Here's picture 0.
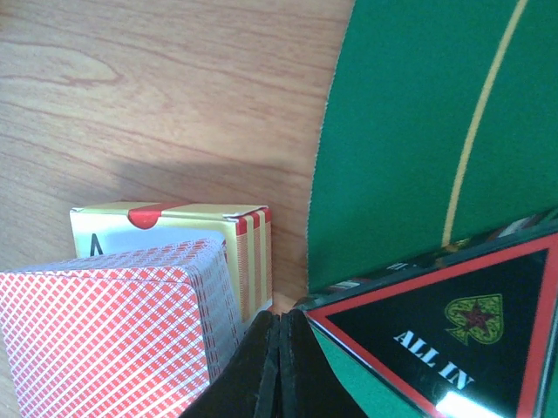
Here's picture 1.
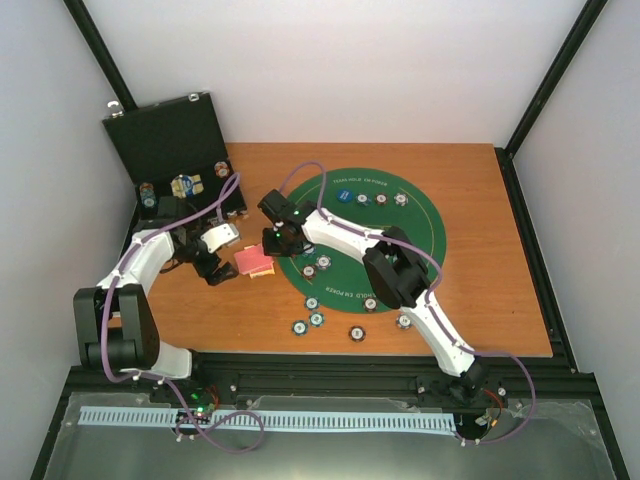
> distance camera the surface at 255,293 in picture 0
9.9 centimetres
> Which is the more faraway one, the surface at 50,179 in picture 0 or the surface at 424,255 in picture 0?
the surface at 50,179 in picture 0
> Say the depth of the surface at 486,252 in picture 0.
7.4 centimetres
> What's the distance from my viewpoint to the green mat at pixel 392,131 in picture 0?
8.5 centimetres
